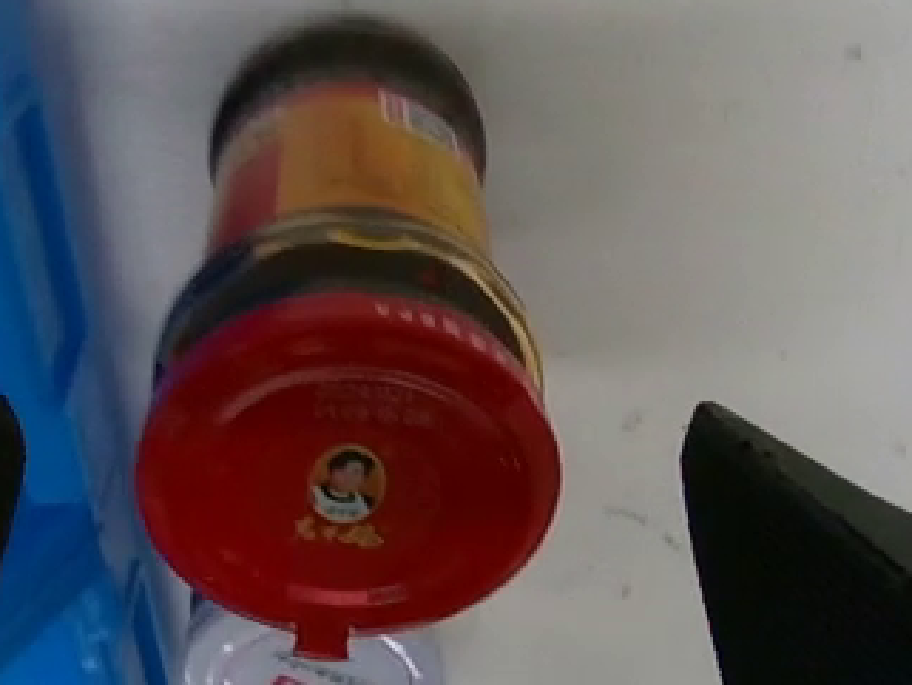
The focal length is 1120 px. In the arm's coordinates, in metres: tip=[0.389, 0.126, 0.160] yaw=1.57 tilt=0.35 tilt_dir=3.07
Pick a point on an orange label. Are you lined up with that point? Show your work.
Orange label: pixel (342, 146)
Where the gripper would land: (349, 380)
Error right in the image ≈ -0.002 m
Error up in the image ≈ 0.009 m
Image right, in the arm's axes = (cos(yaw), sin(yaw)) = (cos(1.57), sin(1.57)) = (0.001, 1.000)
Image up, in the arm's axes = (-sin(yaw), cos(yaw)) = (-1.000, 0.001)
Move = error right × image right + error up × image up = -0.002 × (0.001, 1.000) + 0.009 × (-1.000, 0.001) = (-0.009, -0.002) m
Target = tip + move = (0.389, 0.126) + (-0.009, -0.002) = (0.380, 0.124) m
Distance to move = √((-0.009)² + (-0.002)²) = 0.009 m
Lined up (within 0.02 m)? 0.009 < 0.02, so yes
